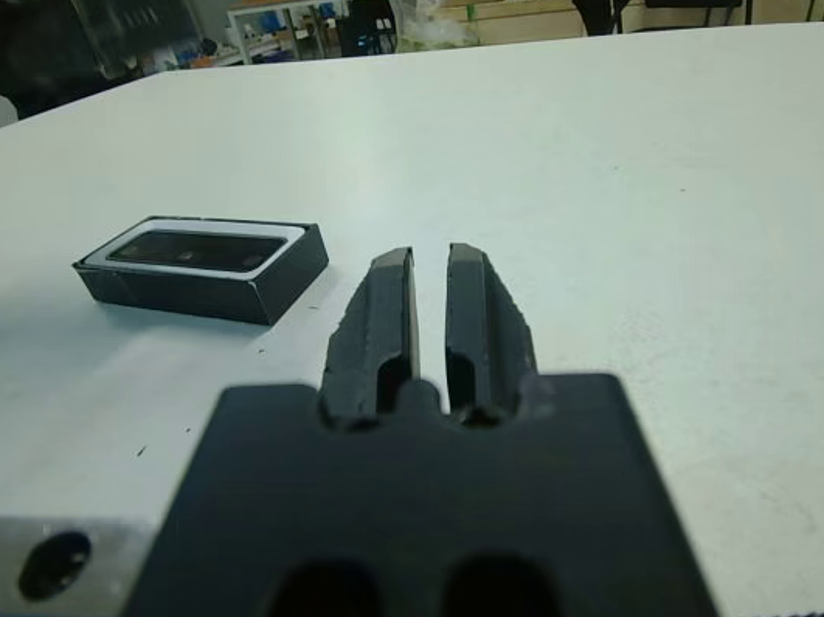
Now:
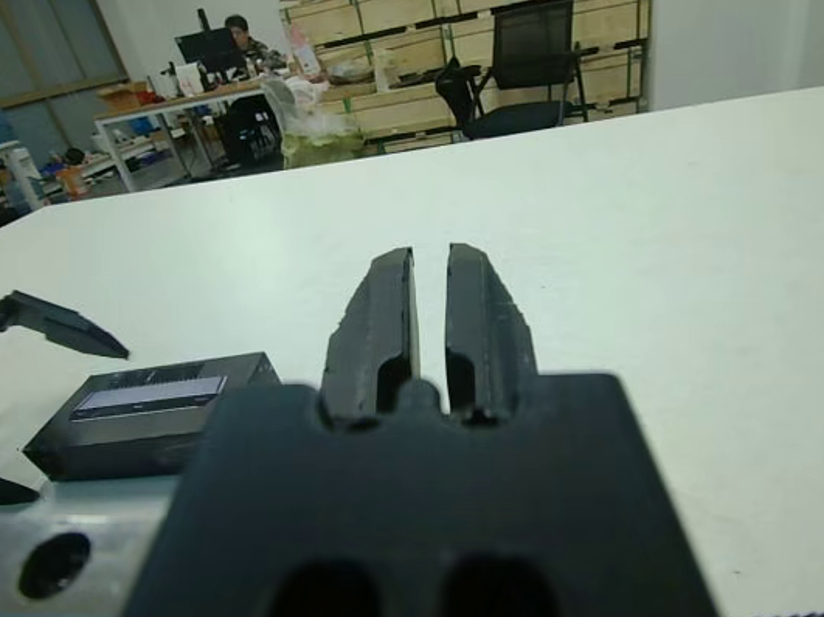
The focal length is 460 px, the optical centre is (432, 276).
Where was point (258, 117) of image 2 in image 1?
[379, 23]
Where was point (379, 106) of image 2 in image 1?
[505, 16]
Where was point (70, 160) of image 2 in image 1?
[204, 50]
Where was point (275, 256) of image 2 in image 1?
[358, 130]
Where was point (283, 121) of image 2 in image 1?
[401, 24]
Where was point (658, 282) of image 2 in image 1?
out of view
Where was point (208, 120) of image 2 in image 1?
[331, 23]
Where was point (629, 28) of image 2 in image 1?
out of view
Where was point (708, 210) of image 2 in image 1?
out of view
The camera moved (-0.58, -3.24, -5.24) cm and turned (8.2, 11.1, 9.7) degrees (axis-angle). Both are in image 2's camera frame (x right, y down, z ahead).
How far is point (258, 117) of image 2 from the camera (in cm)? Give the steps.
In image 1: (379, 23)
Lens distortion: small
With the camera's turn undone = (379, 23) rotated by (-8.2, -11.1, -9.7) degrees = (256, 112)
Parallax in y = 112 - 117 = -5 px, too small to triangulate
Depth by eye ≈ 390.1 cm
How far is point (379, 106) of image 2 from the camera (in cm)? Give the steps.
In image 1: (505, 16)
Lens distortion: small
With the camera's turn undone = (505, 16) rotated by (-8.2, -11.1, -9.7) degrees = (377, 97)
Parallax in y = 97 - 106 = -9 px, too small to triangulate
Depth by eye ≈ 279.3 cm
